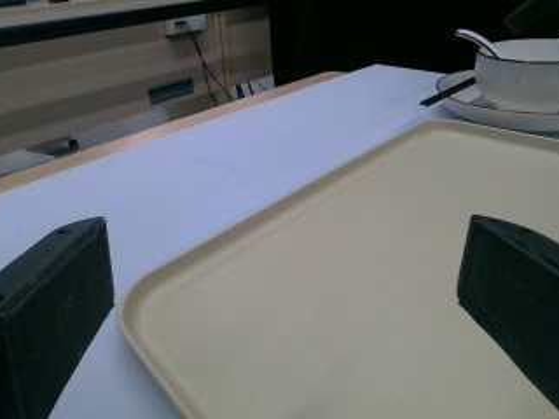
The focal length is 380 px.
Input: What's the distance to point (6, 126) from the camera position?
Output: 1.106 m.
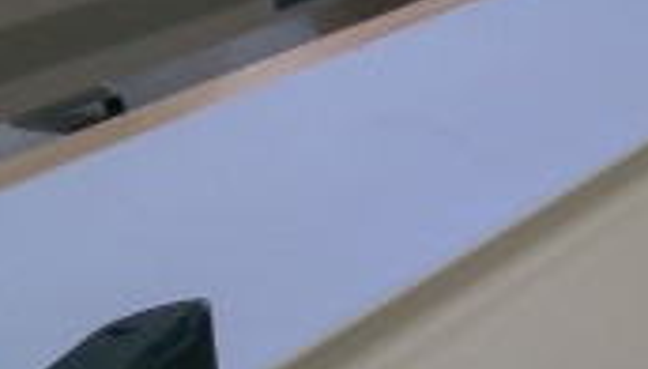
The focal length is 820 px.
Input: What's the distance to point (284, 32) from the camera position?
Output: 1.509 m.
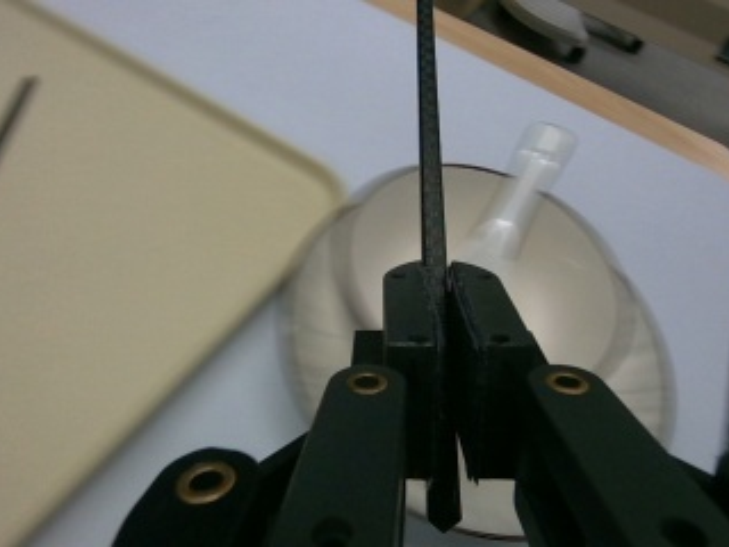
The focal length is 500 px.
Input: What's the distance to point (509, 434) from the camera position?
Output: 0.078 m.
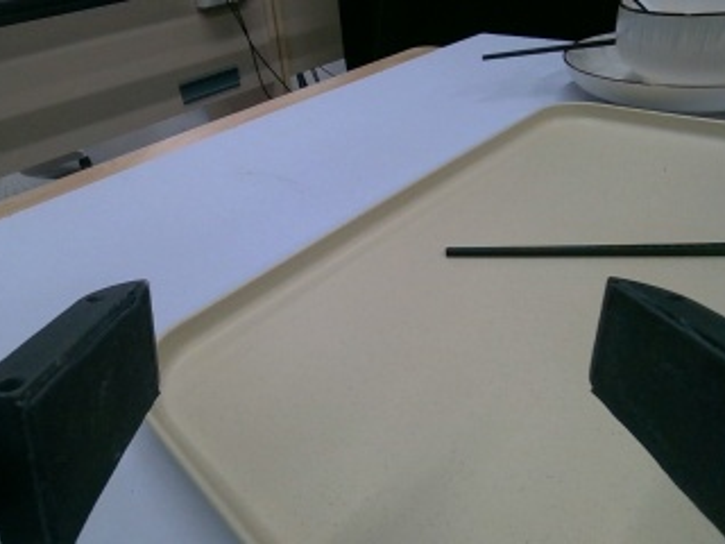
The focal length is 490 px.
Input: What's the distance to point (121, 146) from the camera position?
Output: 1.291 m.
